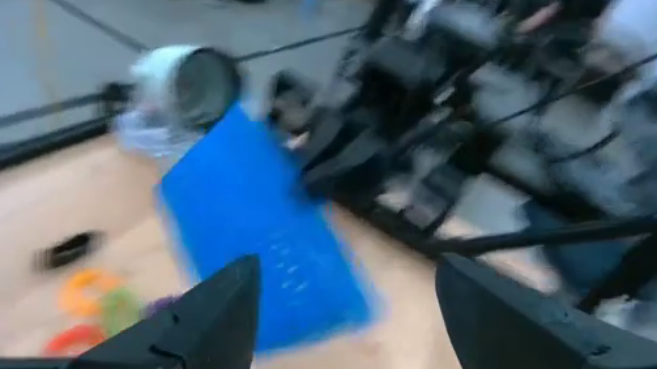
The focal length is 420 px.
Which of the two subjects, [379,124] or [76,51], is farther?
[76,51]

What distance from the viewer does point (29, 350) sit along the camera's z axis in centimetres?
33.4

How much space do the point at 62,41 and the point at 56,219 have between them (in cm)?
260.8

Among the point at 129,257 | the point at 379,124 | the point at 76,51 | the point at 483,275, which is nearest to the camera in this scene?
the point at 483,275

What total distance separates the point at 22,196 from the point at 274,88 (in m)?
0.319

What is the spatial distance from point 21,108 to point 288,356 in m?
2.061

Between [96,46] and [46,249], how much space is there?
2662 mm

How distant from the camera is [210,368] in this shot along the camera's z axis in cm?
6.8

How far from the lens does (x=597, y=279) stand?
58.8cm

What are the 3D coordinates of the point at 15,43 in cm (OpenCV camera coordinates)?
(-173.7, -78.2, 226.7)

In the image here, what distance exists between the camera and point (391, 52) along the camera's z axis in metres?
0.319

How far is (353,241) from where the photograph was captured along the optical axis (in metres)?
0.627

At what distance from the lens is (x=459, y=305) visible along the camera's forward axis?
0.311 ft

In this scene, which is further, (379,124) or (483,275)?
(379,124)

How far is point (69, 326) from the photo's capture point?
0.362 metres

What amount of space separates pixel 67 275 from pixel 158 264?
89 millimetres

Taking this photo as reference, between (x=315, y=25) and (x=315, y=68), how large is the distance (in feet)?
4.635

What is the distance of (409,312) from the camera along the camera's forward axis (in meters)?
0.553

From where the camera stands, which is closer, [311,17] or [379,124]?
[379,124]

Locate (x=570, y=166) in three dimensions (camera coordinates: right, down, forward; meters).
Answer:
(0.558, -0.042, 0.997)

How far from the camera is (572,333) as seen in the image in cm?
6.6

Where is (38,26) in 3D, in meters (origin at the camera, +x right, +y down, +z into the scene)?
(-1.784, -0.973, 2.526)

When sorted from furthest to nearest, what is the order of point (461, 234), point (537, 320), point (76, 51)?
point (76, 51)
point (461, 234)
point (537, 320)
